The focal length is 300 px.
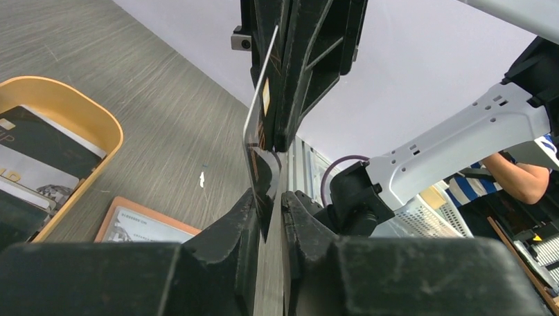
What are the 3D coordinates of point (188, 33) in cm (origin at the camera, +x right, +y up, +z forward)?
(-17.8, 24.4, 58.0)

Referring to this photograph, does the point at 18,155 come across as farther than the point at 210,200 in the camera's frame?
No

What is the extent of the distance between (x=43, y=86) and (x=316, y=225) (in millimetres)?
309

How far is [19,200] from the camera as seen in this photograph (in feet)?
0.70

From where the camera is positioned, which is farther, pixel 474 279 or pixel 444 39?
pixel 444 39

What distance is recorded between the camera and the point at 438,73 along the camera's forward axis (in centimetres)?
62.8

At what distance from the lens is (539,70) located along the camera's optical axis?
1.088ft

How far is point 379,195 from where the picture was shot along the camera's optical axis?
1.279 ft

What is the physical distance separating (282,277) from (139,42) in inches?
17.73

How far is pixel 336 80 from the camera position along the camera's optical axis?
0.584 ft

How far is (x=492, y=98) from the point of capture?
0.35m

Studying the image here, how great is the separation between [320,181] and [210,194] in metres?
0.31

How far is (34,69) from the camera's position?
326mm

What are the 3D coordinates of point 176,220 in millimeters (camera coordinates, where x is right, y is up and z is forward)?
(-112, -69, 323)

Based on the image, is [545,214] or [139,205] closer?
[139,205]

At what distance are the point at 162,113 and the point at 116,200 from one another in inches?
7.12

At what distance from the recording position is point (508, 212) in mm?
2900

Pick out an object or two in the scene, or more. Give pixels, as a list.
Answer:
- credit card (261, 116)
